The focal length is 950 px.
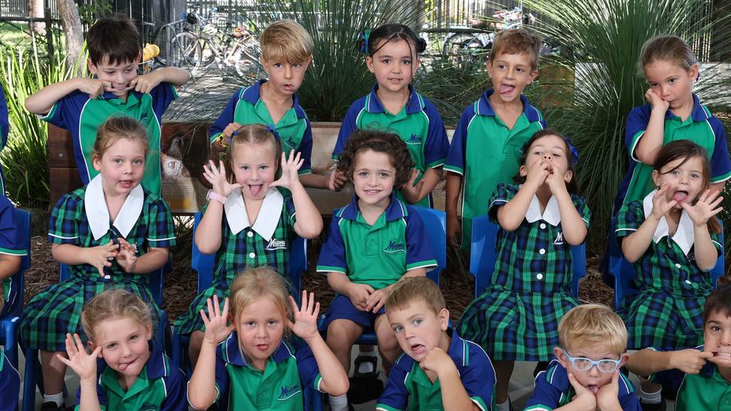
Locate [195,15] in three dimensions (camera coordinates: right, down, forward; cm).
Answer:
(-203, -227, 1127)

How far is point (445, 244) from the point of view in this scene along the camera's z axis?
11.3ft

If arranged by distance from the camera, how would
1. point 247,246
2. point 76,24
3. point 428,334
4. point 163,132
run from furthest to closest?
point 76,24
point 163,132
point 247,246
point 428,334

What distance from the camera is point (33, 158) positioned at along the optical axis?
5.67 metres

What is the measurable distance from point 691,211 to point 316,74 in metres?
2.24

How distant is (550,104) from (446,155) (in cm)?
136

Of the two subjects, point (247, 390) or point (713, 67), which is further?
point (713, 67)

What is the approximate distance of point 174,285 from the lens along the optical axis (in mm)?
4672

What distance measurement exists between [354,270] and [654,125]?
125 cm

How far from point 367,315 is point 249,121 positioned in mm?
1023

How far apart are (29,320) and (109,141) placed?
2.13ft

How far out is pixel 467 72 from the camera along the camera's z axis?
5.23 metres

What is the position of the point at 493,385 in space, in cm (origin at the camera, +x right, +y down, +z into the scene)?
(38, 54, 286)

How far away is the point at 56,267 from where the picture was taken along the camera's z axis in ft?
16.6

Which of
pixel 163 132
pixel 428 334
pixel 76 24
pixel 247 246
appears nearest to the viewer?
pixel 428 334

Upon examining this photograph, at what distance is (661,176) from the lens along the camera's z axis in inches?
128

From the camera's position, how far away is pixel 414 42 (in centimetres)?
375

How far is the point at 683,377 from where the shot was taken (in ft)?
9.73

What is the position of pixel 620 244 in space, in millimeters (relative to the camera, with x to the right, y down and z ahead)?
(920, 140, 3461)

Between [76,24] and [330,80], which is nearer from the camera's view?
[330,80]

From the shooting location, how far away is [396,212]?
3.34 m

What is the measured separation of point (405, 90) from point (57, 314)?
1.62 metres
